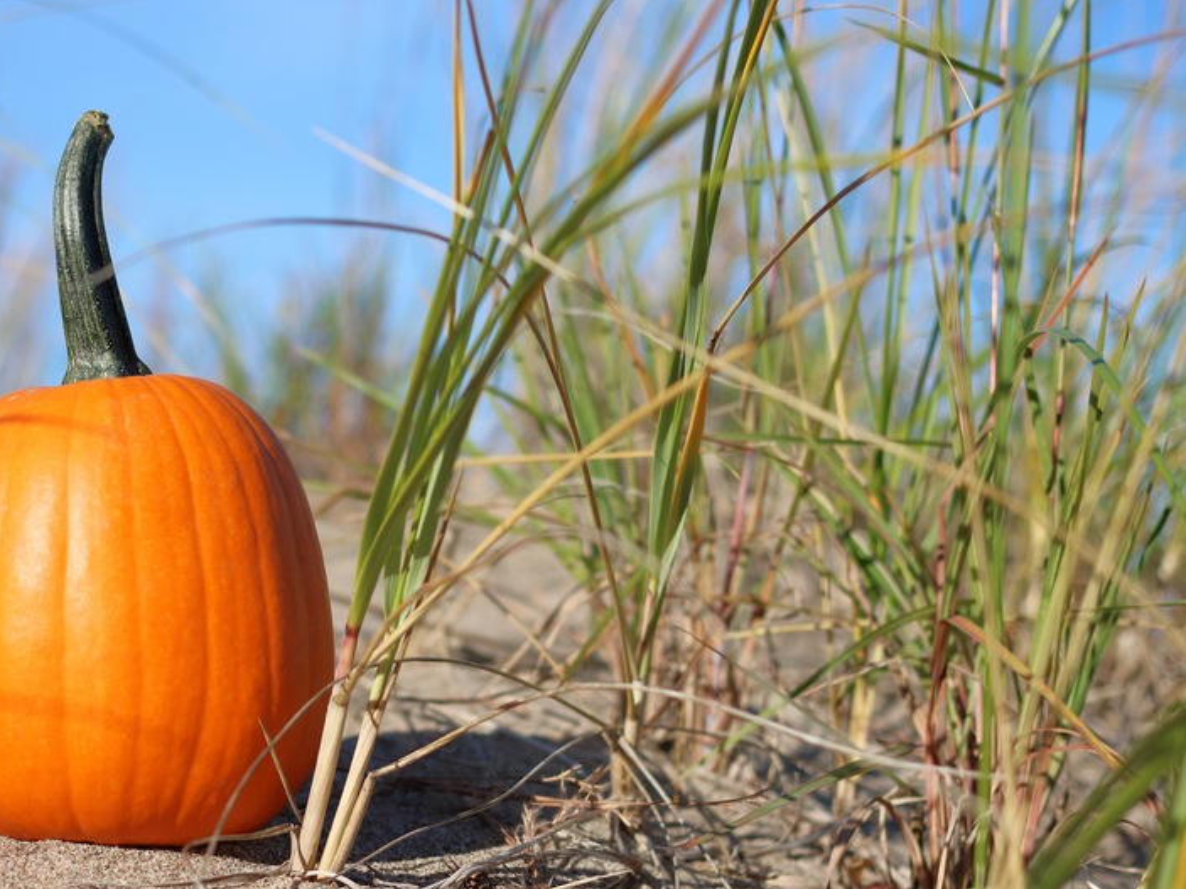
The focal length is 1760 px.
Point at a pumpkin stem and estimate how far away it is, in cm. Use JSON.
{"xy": [90, 262], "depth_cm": 61.0}
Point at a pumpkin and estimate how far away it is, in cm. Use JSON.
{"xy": [110, 592], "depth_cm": 55.4}
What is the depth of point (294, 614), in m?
0.57
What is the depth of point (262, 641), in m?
0.56
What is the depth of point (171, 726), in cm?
55.4
